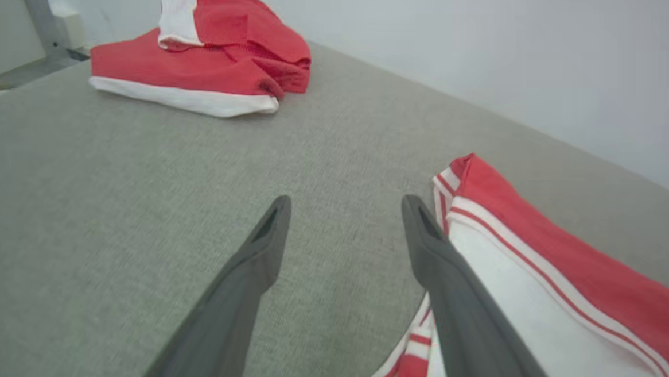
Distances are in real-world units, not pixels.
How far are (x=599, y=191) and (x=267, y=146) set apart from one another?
35.7cm

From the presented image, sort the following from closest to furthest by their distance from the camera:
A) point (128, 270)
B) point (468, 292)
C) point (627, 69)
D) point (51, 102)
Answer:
1. point (468, 292)
2. point (128, 270)
3. point (51, 102)
4. point (627, 69)

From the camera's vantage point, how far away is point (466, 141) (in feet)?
0.955

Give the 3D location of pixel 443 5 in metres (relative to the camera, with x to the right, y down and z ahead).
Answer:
(0.194, -0.324, 0.485)

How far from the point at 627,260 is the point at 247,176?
324 mm

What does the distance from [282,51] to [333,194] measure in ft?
0.533

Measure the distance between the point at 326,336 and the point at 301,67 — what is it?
0.242 meters

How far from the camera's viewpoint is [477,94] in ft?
1.808

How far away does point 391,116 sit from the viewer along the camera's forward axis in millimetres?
291

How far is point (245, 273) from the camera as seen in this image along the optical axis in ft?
0.238

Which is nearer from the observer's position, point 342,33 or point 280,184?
point 280,184

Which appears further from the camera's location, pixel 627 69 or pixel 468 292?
pixel 627 69

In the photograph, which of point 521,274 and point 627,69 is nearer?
point 521,274

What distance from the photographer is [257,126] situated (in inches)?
9.27

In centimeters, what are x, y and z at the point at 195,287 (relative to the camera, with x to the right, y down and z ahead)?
(-7.3, 5.3, 14.6)

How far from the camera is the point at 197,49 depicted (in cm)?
25.4

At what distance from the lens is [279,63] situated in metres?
0.256

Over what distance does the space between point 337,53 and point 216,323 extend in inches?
16.29

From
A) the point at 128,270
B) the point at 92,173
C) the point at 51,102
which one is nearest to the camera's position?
the point at 128,270

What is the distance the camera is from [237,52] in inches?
10.36

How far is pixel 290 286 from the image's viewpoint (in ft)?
0.510

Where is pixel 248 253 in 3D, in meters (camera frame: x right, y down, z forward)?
(-0.024, 0.019, 0.079)

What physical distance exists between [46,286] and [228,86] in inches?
6.52
